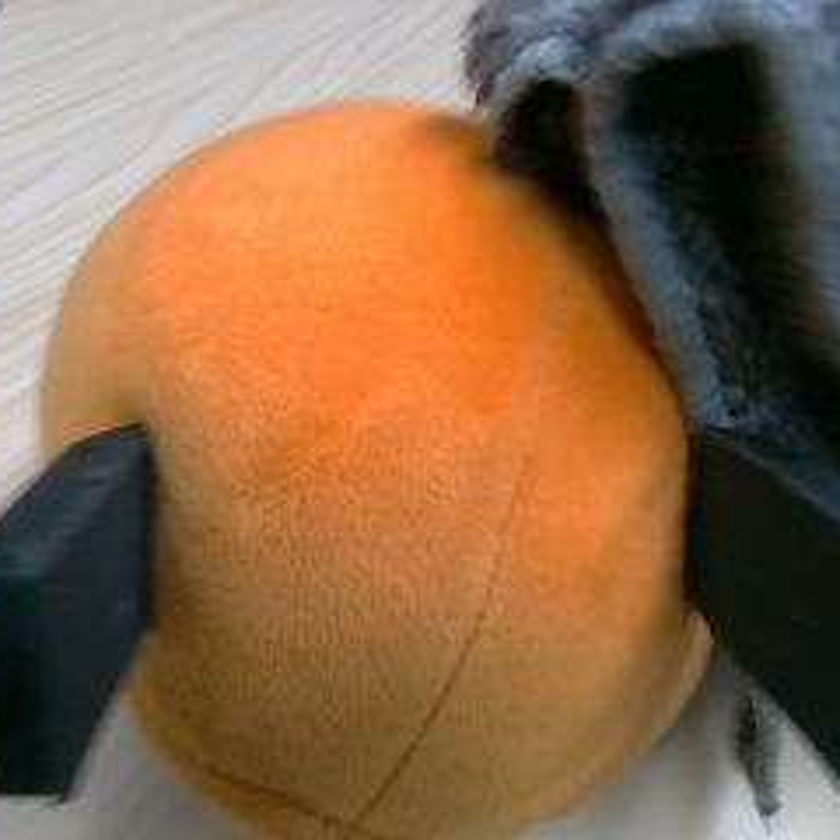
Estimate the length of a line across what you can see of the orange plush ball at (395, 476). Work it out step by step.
True size ≈ 6.4 cm
Endpoints: (154, 557), (669, 385)
Size in pixels = √((669 - 154)² + (557 - 385)²) = 543 px
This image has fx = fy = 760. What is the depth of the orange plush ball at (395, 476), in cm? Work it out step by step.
Depth = focal length × true size / size in pixels = 760 × 6.4 / 543 = 9.0 cm
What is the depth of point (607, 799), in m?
0.154
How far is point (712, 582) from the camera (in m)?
0.089
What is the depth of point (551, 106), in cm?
10.5
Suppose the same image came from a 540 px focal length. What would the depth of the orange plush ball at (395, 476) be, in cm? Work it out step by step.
Depth = focal length × true size / size in pixels = 540 × 6.4 / 543 = 6.4 cm
